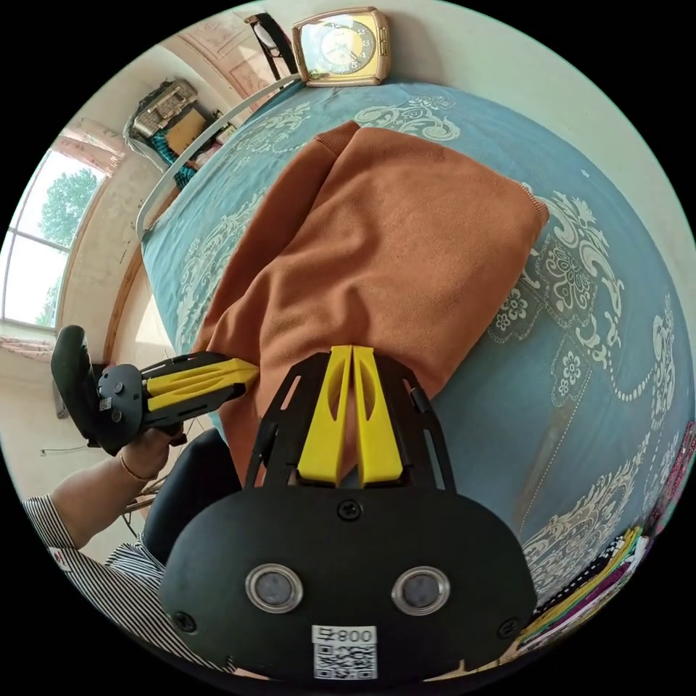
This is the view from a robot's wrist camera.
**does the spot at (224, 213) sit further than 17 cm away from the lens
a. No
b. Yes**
b

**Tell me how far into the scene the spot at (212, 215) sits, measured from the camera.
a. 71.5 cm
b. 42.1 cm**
b

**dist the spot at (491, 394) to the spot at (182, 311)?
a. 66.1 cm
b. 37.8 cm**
a

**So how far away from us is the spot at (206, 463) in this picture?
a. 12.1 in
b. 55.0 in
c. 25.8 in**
a

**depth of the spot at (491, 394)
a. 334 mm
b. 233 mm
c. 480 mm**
b

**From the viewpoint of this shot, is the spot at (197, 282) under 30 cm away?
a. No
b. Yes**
a

